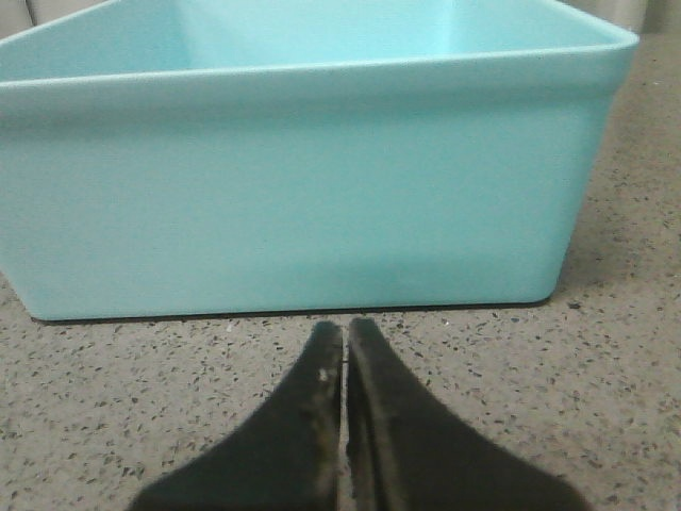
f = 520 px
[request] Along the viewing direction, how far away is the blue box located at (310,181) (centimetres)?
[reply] 18.0 cm
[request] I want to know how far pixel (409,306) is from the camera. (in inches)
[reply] 8.5 in
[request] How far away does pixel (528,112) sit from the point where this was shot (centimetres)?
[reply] 16.4 cm
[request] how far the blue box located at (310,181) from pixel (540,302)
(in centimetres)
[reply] 11.0 cm
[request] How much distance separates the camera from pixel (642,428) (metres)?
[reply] 0.166 m
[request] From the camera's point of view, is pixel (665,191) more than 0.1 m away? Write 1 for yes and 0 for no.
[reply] 1
